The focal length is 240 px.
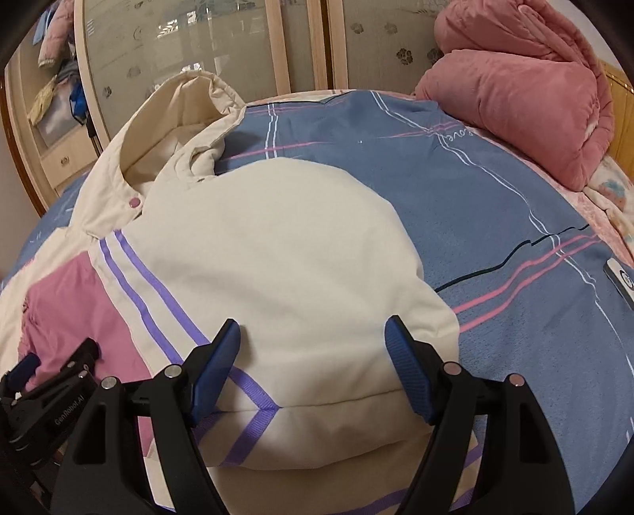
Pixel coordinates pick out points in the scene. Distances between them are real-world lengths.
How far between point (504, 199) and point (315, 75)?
0.868 meters

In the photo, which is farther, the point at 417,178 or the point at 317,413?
the point at 417,178

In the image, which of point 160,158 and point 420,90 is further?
point 420,90

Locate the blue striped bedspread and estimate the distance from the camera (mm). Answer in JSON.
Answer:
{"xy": [476, 198], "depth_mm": 243}

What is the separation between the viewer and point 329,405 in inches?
3.48

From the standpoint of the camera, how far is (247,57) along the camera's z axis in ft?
2.103

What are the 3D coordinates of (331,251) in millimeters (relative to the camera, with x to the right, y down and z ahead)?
(10, -3, 131)

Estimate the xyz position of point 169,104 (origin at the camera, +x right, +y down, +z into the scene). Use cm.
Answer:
(-24.1, -25.8, 29.7)

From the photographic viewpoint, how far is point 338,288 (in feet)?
0.393

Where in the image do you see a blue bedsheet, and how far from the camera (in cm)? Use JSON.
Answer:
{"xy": [456, 206], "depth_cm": 23.6}

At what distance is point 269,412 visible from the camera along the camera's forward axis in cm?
8.6

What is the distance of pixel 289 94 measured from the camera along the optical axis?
2.370 feet

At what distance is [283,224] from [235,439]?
0.381 feet

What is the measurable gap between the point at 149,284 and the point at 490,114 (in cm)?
70.4

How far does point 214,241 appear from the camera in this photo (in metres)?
0.140

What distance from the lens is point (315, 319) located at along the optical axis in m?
0.110

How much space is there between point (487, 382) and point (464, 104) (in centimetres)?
70.3

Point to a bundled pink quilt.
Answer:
[523, 99]

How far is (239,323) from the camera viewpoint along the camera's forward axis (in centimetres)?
11.1
